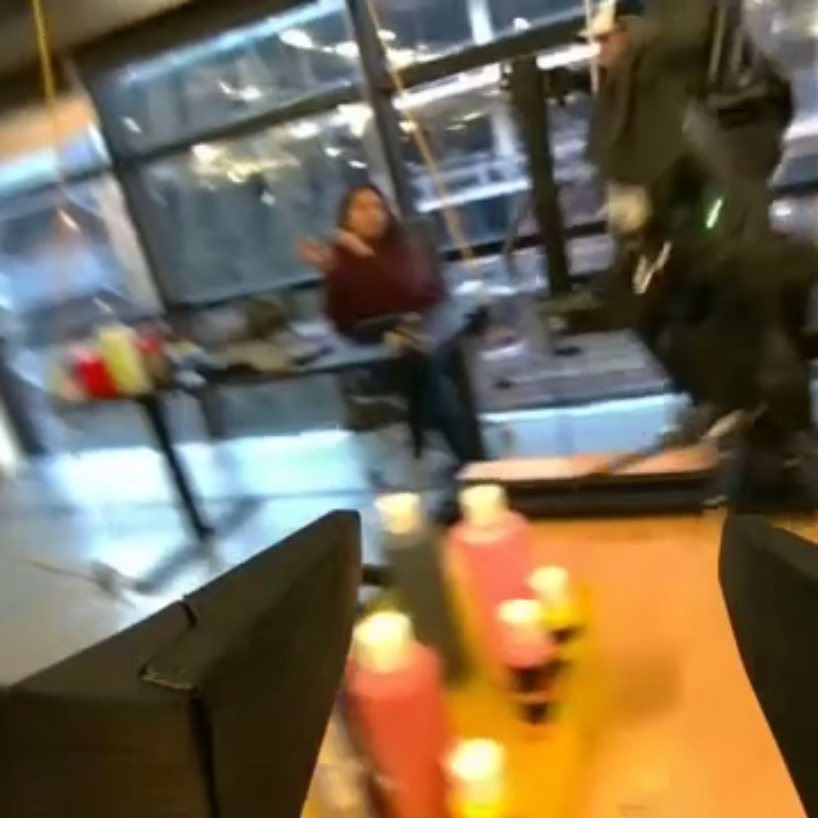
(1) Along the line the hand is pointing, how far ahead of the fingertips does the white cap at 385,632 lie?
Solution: Roughly 9.5 in ahead of the tips.
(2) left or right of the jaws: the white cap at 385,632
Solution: Hmm, left.
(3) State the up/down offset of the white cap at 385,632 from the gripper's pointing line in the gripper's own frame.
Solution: Shift 7.6 in down to line up.
